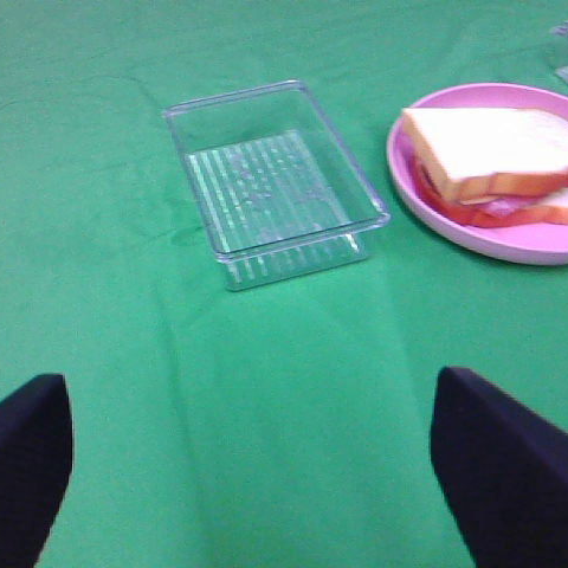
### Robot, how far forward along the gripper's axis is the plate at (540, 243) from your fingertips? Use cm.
33

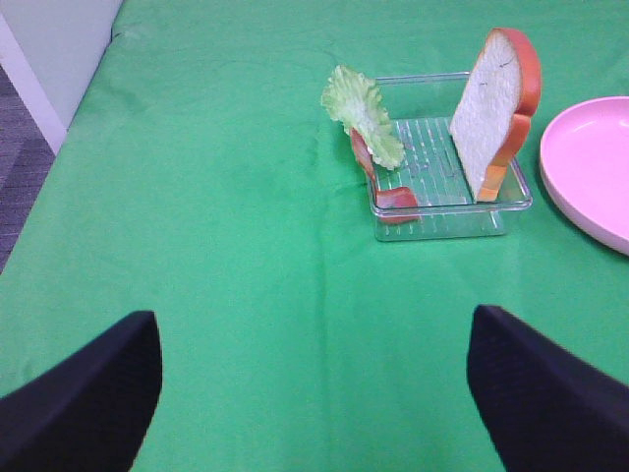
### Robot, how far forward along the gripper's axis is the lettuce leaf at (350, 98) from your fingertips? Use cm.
38

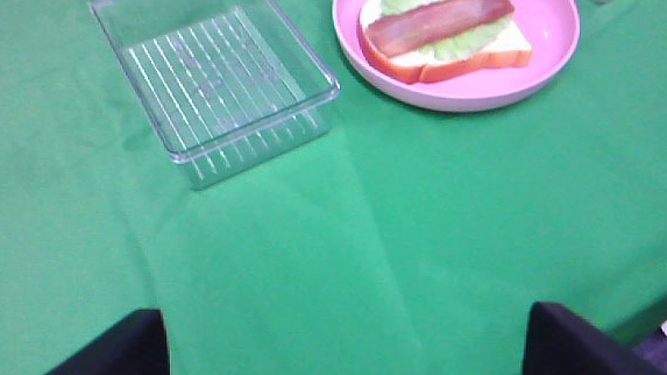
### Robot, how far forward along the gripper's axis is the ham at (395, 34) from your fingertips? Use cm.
39

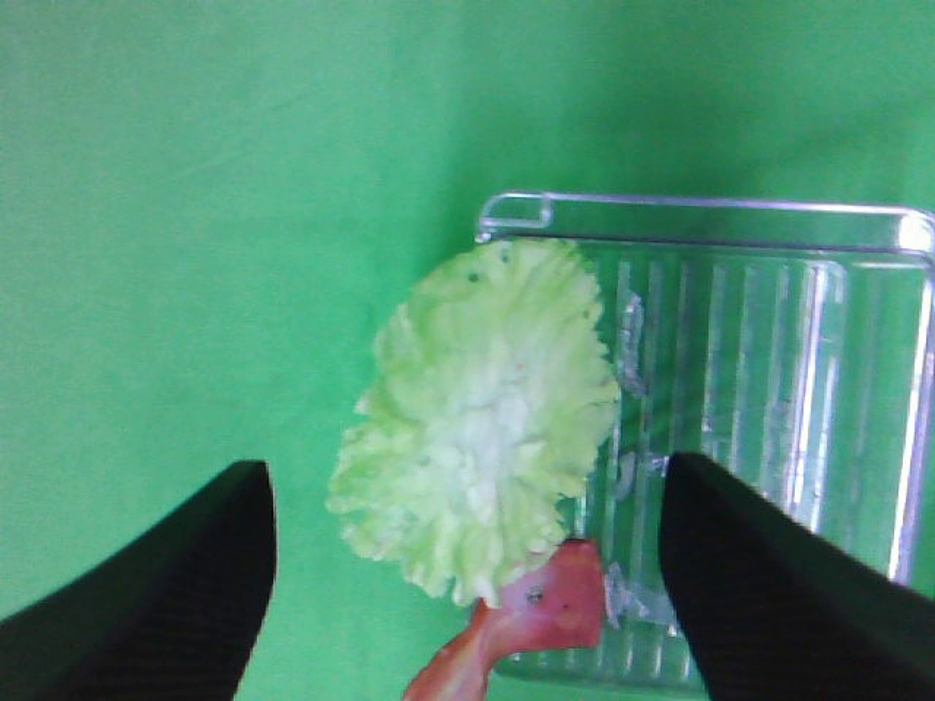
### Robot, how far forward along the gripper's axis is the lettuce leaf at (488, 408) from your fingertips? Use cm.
9

